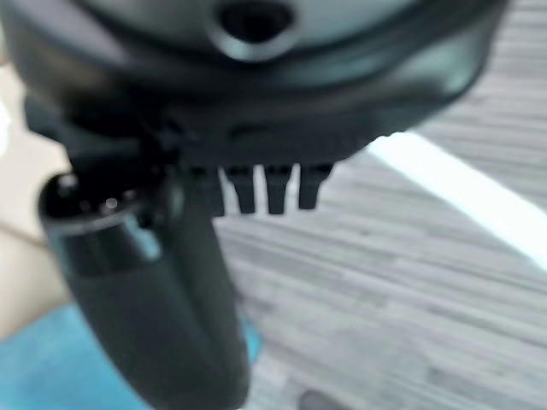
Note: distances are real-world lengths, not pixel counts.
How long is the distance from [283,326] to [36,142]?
58.4 cm

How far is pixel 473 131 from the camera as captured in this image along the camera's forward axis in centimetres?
59.2

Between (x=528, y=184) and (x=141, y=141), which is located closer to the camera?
(x=141, y=141)

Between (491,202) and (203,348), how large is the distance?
2.182ft

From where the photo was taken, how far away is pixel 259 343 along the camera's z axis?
0.58 meters

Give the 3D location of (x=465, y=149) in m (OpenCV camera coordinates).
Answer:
(0.437, -0.146, 0.586)

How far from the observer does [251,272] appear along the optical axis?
64.9 centimetres

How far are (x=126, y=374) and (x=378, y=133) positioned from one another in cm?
9.9

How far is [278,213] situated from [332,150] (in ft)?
0.27

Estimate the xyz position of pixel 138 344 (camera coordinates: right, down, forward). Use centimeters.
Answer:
(-3.8, 3.6, 7.2)

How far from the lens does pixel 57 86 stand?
0.162ft

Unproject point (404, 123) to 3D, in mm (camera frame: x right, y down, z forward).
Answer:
(31, -21, 61)

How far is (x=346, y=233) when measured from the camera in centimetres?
61.0

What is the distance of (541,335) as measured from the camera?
0.45 m

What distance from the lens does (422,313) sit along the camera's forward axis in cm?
51.5

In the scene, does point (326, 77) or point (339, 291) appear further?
point (339, 291)

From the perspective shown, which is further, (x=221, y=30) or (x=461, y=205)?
(x=461, y=205)

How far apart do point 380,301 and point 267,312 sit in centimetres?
25.2

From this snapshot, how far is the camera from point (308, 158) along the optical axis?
0.07 meters

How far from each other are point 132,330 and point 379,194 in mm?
624

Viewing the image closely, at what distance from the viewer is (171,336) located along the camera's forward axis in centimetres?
7.3
